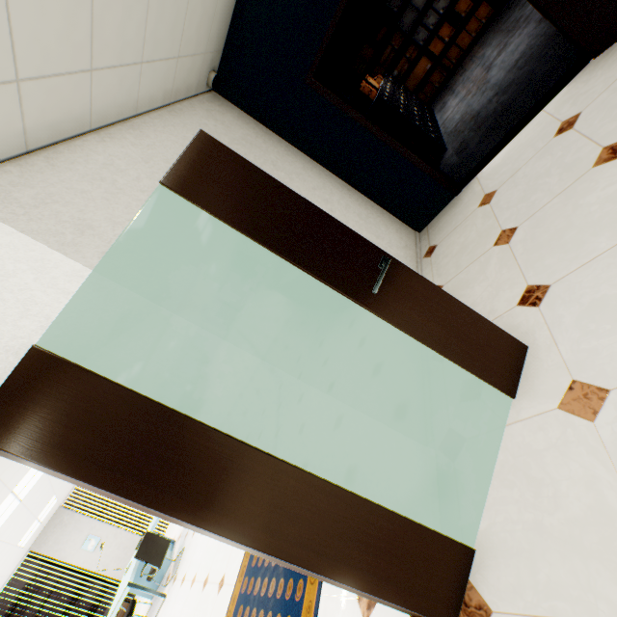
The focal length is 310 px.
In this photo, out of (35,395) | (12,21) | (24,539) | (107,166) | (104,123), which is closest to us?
(35,395)

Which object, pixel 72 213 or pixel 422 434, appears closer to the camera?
pixel 72 213

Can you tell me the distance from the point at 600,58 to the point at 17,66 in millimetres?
4103

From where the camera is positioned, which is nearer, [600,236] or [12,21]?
[12,21]

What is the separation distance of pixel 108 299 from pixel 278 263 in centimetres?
114

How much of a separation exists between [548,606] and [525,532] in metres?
0.24

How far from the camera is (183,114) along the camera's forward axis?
9.50ft

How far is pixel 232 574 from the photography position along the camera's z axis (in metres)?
3.72

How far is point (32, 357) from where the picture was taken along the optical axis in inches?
41.9

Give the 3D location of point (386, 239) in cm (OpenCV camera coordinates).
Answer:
(88, -78, 349)

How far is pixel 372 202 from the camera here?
3.92 m

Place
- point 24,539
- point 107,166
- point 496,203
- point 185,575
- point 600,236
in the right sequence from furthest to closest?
point 24,539
point 185,575
point 496,203
point 107,166
point 600,236

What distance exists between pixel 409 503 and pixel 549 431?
799 millimetres

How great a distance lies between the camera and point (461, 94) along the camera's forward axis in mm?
5672

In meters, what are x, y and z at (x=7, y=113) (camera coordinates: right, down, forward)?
(-1.52, -0.98, 1.55)

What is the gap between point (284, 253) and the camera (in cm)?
141

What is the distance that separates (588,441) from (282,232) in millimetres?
1592

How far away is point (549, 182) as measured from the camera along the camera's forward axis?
7.72ft

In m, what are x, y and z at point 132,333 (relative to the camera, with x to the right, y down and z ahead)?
(-0.85, 0.12, 1.49)

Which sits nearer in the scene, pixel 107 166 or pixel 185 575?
pixel 107 166

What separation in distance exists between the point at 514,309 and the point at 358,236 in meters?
1.25

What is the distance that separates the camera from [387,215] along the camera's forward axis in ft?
12.8

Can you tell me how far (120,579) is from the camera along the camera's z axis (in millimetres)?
8266
